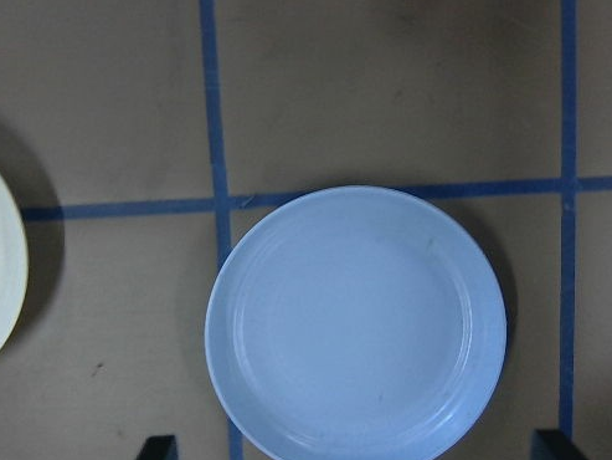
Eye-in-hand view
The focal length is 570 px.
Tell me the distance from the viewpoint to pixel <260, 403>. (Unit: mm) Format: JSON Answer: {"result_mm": 407}
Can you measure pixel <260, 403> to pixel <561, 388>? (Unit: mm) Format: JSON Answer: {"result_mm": 217}
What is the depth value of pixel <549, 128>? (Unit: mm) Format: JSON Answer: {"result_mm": 389}
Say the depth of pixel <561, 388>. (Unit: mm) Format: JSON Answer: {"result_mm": 410}
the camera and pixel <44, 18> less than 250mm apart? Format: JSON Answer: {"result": false}
